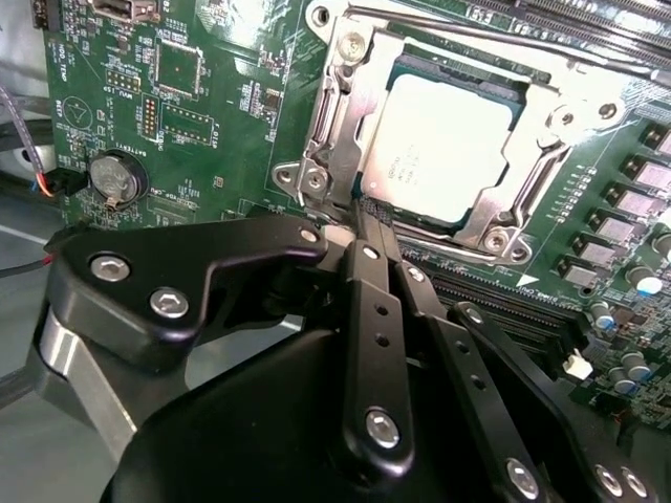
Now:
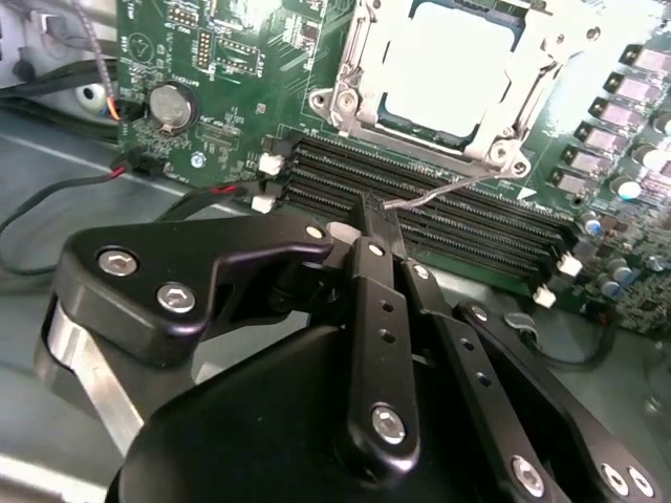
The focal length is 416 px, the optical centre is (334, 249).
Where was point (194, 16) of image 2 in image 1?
[136, 80]
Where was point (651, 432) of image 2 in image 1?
out of view
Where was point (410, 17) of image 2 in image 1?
[387, 89]
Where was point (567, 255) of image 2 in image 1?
[575, 354]
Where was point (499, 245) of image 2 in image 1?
hidden
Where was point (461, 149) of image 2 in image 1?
[451, 234]
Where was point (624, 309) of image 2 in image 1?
[640, 404]
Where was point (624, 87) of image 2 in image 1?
[645, 174]
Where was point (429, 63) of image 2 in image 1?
[411, 141]
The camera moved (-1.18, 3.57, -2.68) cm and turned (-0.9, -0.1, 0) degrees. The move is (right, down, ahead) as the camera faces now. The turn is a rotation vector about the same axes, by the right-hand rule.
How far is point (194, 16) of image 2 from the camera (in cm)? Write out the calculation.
Match in image 1: (136, 80)
Lens distortion: small
Corrected for the turn = (136, 80) rotated by (0.9, 0.1, 0) degrees = (136, 72)
Parallax in x = 136 − 194 = -58 px
Pixels from centre = 136 − 334 = -198 px
Depth = (focal length × move right − pixels from centre × move ahead) ÷ parallax = (416 × (-1.18) − (-198) × (-2.68)) ÷ (-58) = (-490.88 − 530.64) ÷ (-58) = -1021.52 ÷ (-58) = 17.6 cm
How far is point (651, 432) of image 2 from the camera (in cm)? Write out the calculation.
Match in image 1: out of view, so can't triangulate
Depth ≈ 16.5 cm
